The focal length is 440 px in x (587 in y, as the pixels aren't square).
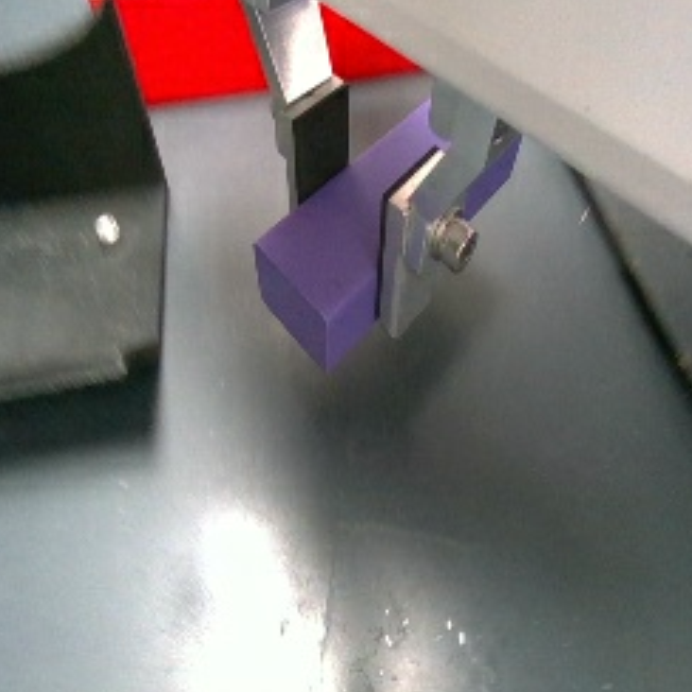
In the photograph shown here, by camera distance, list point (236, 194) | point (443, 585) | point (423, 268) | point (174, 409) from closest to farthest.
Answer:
1. point (423, 268)
2. point (443, 585)
3. point (174, 409)
4. point (236, 194)

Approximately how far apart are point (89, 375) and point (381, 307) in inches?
3.62

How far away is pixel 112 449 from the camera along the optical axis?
160mm

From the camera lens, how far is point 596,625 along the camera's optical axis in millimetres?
139

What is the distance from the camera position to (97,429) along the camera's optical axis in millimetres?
164

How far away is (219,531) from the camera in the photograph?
149 millimetres

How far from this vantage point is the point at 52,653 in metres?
0.13

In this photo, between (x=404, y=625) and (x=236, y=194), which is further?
(x=236, y=194)

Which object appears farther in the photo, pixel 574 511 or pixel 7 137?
pixel 7 137

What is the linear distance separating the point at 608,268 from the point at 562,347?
4.6 cm

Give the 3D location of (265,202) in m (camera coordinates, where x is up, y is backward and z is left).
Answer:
(0.053, -0.219, 0.040)

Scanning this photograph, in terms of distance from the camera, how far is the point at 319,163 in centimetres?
14.8

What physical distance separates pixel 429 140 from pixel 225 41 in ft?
0.46

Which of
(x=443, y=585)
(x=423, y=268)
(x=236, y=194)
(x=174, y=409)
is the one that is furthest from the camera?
(x=236, y=194)

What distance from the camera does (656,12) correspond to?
5.2 centimetres

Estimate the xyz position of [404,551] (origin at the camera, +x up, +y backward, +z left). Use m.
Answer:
(-0.052, -0.148, -0.019)

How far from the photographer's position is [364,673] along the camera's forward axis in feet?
0.43

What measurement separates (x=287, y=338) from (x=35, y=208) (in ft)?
0.43

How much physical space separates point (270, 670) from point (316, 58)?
14.0 cm

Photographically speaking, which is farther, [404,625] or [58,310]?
[58,310]

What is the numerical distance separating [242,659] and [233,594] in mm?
15

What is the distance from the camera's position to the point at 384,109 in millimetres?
255

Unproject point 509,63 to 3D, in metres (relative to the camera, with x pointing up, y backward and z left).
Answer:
(0.031, -0.064, -0.024)
